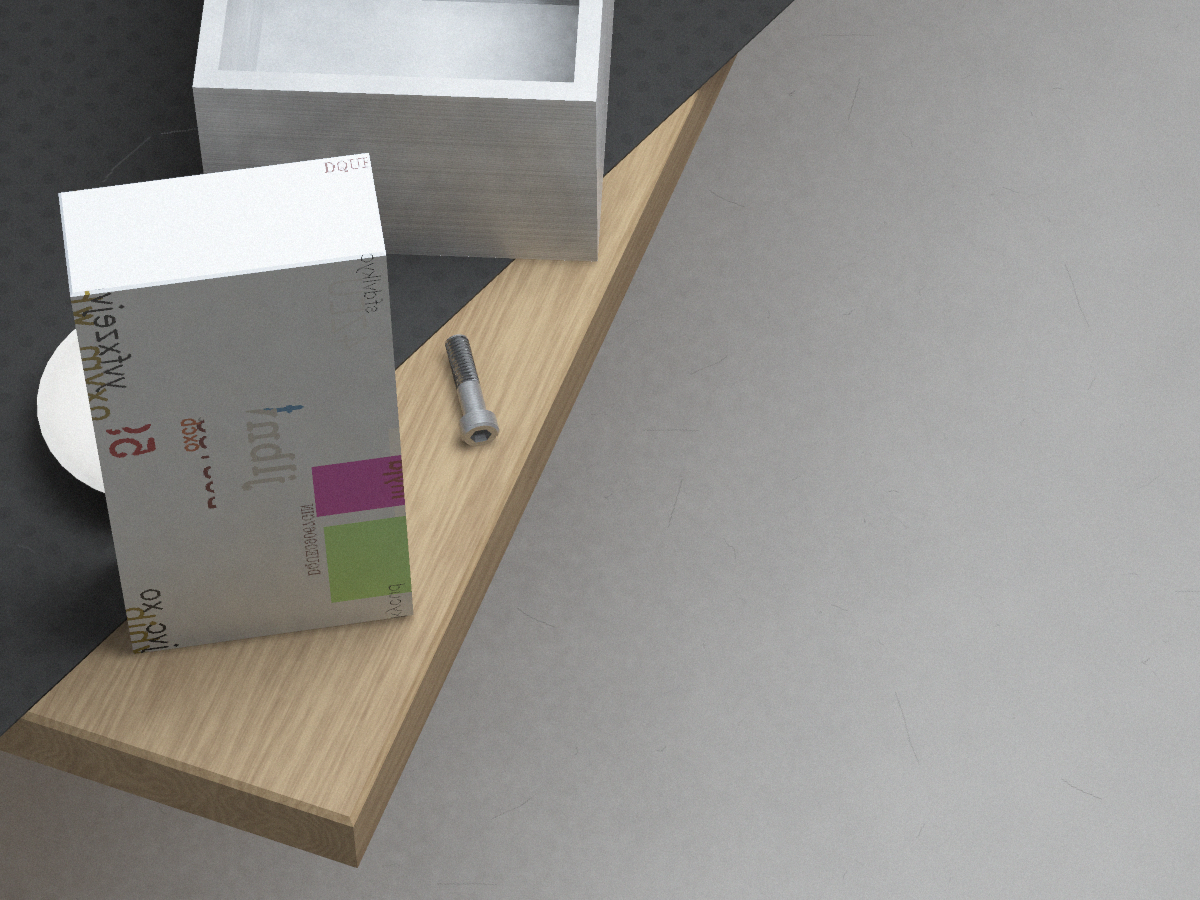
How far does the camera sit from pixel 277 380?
3.992 feet

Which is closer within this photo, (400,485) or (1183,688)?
(400,485)

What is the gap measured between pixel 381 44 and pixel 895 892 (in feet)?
2.153

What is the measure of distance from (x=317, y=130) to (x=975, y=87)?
0.944 metres

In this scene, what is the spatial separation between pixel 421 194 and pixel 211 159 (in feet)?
0.225

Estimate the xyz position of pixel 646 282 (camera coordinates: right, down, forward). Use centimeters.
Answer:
(2.4, -8.5, 218.0)

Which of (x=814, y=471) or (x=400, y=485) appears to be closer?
(x=400, y=485)

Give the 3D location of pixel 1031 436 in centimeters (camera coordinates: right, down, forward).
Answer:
(21.4, -0.7, 212.4)

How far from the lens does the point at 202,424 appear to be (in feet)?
4.029

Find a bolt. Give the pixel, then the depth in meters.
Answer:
(470, 394), 1.365 meters

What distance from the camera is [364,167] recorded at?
1.195 metres

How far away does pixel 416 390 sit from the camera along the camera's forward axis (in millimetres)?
1379

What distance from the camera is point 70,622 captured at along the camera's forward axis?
4.355 feet

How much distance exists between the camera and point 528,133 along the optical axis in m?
1.355

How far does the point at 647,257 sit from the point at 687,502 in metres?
0.153

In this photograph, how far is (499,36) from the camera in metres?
1.459

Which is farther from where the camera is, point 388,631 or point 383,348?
point 388,631

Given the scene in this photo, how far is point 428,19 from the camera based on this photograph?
4.803ft
